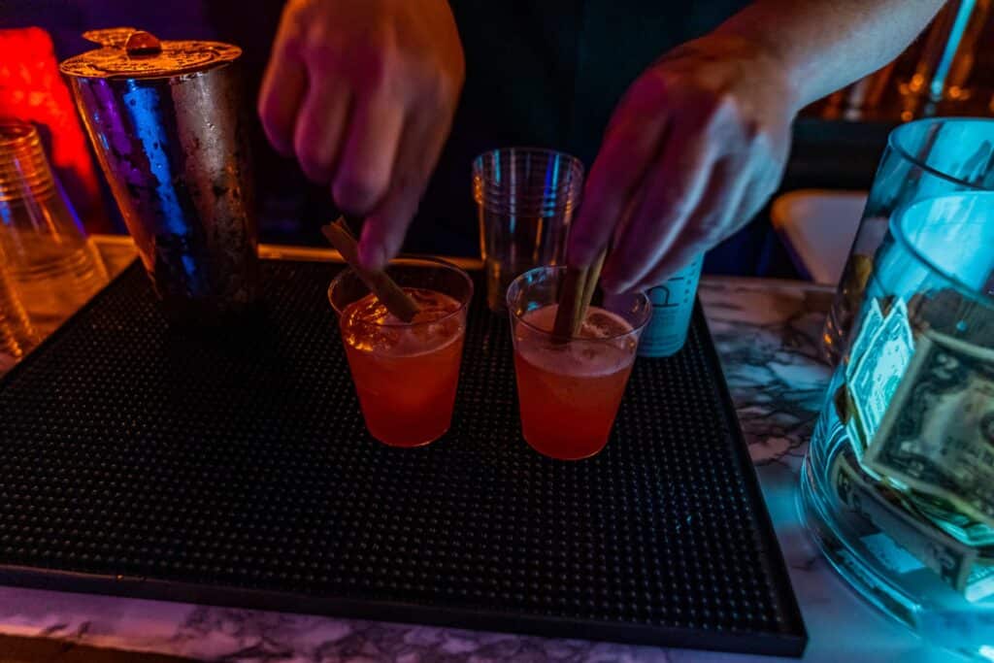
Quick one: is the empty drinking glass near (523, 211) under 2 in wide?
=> no
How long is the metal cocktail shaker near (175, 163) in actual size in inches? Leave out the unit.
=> 6.5
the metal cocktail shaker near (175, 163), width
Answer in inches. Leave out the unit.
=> 3.0
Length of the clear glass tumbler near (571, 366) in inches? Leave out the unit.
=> 3.7
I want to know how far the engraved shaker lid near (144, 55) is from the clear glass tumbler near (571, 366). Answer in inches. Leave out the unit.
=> 11.1
